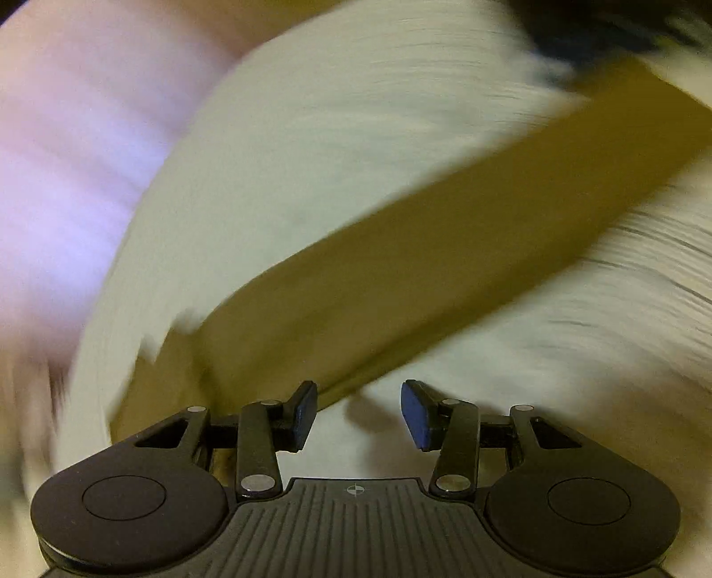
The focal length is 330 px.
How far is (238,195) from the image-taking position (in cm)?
33.1

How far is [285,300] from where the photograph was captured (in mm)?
214

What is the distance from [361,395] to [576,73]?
0.778ft

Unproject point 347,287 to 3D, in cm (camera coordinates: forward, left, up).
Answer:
(18.4, -0.2, 1.1)

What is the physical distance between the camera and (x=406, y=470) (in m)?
0.127

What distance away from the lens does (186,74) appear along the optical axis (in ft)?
3.211

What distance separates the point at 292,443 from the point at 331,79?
14.65 inches

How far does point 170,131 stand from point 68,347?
3.409 ft

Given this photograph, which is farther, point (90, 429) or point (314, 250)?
point (90, 429)

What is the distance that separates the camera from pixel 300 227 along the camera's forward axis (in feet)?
0.767

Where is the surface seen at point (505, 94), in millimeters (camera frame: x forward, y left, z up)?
(160, -102, 134)

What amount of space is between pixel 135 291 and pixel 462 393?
53.7cm

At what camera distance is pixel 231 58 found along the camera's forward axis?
1043 millimetres

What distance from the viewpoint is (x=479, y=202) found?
150 mm

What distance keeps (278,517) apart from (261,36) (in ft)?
5.293

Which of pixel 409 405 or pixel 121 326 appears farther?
pixel 121 326

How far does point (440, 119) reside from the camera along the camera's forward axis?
187mm

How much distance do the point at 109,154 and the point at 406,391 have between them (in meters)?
1.394

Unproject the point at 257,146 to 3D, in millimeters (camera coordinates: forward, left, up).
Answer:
(357, 102, 192)

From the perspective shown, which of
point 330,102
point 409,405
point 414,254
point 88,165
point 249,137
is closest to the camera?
point 409,405

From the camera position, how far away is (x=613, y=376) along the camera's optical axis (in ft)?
0.282

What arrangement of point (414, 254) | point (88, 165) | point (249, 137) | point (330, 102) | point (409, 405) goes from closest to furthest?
point (409, 405) → point (414, 254) → point (330, 102) → point (249, 137) → point (88, 165)
